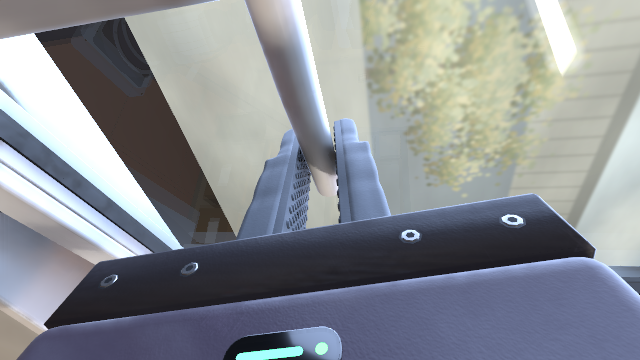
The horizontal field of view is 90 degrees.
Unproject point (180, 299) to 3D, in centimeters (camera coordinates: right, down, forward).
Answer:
(-2.9, 2.5, 6.6)

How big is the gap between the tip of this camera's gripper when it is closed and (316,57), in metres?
1.928

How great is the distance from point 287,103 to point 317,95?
12mm

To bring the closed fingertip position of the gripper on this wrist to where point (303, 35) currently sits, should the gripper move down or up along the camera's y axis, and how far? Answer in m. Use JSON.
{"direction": "up", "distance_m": 0.027}

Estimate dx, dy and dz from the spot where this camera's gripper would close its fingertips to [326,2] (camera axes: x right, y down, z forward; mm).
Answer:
(34, -958, 1578)

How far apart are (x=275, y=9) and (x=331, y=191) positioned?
0.324 ft

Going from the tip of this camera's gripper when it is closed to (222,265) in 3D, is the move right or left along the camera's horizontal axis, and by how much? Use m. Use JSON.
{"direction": "left", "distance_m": 0.024}

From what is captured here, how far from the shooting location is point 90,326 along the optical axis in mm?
64

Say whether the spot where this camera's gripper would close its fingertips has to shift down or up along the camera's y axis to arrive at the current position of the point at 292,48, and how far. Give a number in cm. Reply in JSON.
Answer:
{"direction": "up", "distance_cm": 2.3}

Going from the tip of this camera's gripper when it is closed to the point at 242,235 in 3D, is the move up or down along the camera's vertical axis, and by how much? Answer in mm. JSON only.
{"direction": "down", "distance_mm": 39}

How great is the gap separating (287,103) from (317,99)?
1.2 centimetres

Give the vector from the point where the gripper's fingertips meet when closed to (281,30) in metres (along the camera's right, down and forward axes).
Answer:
(-0.014, -0.027, -0.082)

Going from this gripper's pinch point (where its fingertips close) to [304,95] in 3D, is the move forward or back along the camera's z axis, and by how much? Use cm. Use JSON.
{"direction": "back", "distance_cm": 6.3}

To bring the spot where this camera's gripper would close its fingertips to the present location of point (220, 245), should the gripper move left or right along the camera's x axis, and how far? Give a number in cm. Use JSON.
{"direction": "left", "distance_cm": 2.6}

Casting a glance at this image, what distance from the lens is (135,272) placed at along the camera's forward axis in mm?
77

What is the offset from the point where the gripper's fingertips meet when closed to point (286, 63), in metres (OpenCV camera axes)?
(-0.013, -0.019, -0.074)

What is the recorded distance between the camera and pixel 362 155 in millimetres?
131

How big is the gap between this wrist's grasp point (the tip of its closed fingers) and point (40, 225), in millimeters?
391

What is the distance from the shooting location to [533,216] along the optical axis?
0.215ft

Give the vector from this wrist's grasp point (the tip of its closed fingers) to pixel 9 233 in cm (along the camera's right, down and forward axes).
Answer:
(-39.2, 8.9, 21.8)
